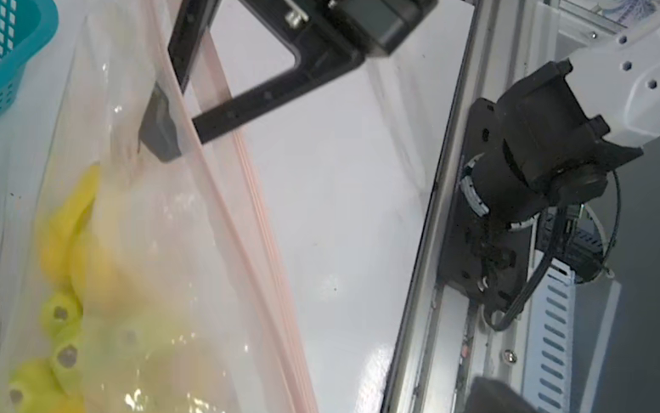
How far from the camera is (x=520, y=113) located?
0.484 metres

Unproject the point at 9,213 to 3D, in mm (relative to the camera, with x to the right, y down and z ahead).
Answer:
(-251, 9, 417)

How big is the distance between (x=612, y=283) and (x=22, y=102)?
544mm

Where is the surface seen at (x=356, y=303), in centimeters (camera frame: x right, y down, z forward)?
(1.6, 7.0, 50.0)

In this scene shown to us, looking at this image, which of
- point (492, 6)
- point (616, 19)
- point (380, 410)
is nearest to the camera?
point (380, 410)

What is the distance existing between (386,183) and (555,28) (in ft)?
1.078

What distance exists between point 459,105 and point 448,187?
0.317 feet

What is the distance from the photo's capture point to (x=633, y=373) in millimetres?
567

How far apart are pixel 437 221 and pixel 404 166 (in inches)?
2.13

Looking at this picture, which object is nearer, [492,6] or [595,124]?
[595,124]

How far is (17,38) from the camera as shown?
41.0 cm

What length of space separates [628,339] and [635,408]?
2.05 inches

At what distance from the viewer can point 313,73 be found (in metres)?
0.183

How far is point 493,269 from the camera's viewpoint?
544 millimetres

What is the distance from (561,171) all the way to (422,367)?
175 mm

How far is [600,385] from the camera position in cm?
55.1

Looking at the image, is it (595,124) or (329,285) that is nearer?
(595,124)

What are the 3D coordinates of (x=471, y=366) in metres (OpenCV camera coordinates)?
(0.102, 0.111, 0.517)

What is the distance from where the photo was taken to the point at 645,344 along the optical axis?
58.3cm

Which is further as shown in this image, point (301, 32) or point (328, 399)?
point (328, 399)

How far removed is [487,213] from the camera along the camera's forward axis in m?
0.560

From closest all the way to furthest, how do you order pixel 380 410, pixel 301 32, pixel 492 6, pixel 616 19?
pixel 301 32
pixel 380 410
pixel 492 6
pixel 616 19

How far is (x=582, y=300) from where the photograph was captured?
0.580 meters
